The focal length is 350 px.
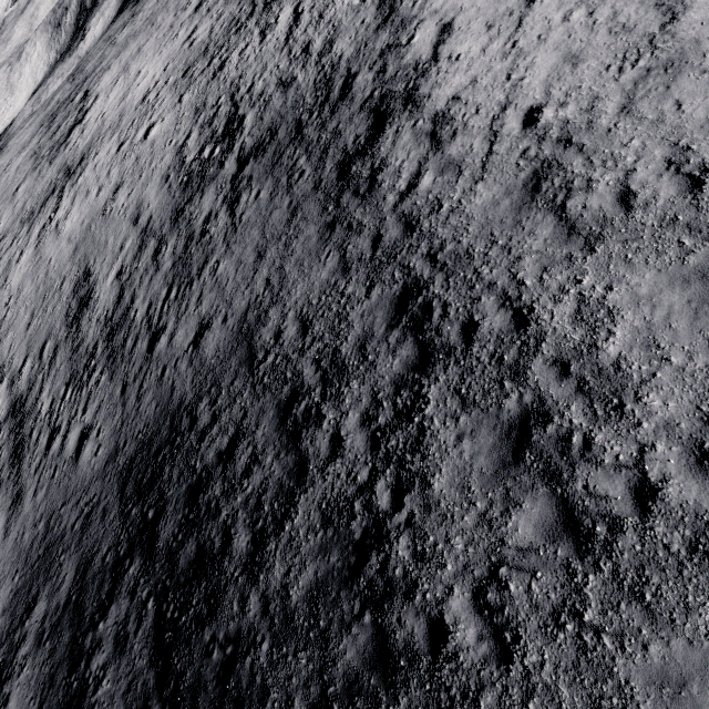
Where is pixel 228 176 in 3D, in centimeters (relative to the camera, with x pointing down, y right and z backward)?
(-805, -569, -1605)

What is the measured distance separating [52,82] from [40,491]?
85655 millimetres

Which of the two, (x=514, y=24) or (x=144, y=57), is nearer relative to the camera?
(x=514, y=24)

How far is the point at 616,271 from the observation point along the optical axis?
6926mm

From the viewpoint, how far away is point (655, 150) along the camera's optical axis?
7.51 meters

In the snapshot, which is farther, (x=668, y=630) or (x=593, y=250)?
(x=593, y=250)

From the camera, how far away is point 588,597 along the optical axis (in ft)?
17.8

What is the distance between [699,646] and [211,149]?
22.7 meters

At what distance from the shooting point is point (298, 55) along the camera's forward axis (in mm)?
17391

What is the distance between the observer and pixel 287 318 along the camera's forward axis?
11031 mm

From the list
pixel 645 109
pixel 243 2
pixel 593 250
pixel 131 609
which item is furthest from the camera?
pixel 243 2

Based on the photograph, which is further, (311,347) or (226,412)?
(226,412)

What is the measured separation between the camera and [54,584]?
13.4m

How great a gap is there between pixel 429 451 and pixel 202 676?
7848 mm

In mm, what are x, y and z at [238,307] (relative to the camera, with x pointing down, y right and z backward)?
(-1652, -4062, -12438)

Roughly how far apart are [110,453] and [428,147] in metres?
15.9

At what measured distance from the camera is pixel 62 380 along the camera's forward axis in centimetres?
1789

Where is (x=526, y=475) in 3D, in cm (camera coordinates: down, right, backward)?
(219, 311, -639)

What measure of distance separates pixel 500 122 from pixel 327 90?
8568mm

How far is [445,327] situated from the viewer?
8.25m

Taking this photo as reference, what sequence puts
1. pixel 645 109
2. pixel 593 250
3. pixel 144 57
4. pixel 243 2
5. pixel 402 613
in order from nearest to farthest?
pixel 402 613 → pixel 593 250 → pixel 645 109 → pixel 243 2 → pixel 144 57

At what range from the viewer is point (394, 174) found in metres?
11.0

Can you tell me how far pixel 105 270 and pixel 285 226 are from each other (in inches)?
496
